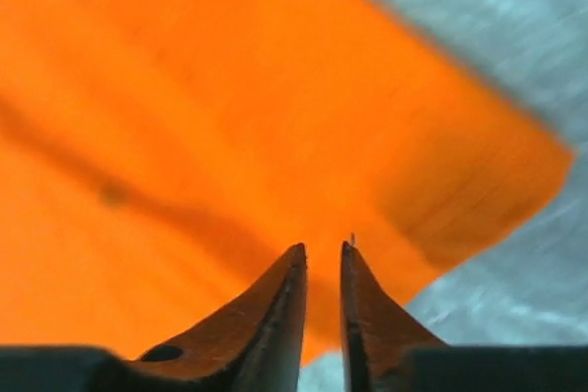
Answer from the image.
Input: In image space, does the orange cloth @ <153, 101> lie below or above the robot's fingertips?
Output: above
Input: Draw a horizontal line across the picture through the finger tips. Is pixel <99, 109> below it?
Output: no
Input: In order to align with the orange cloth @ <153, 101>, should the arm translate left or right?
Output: left
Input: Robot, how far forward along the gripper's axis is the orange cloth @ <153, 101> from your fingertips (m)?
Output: 0.053
